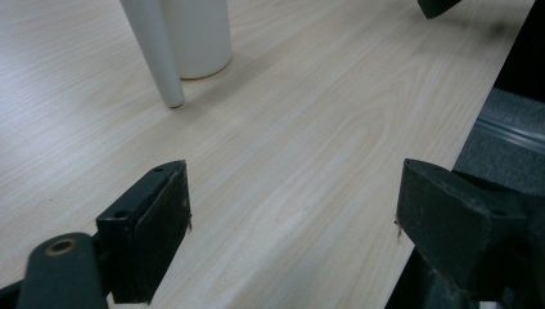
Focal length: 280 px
Tell me the distance from the viewpoint to the spot at (327, 183). Roughly is fine. Tell me briefly. -> From where the picture was taken, the spot at (327, 183) is about 176 mm away.
Depth ordering question: the spot at (505, 36) in front of the spot at (230, 242) relative to the camera? -> no
What's the depth to the spot at (387, 143)? Roughly is fine. Tell me briefly. -> The range from the camera to the spot at (387, 143) is 199 mm.
How far back from the lens is the spot at (66, 102)? Roughly is fine. Tell me briefly. -> From the lens, the spot at (66, 102) is about 232 mm away.
What distance is there between the spot at (505, 36) and the spot at (468, 72)? Roughly is fine. Tell me briefly. -> The spot at (505, 36) and the spot at (468, 72) are 102 mm apart.
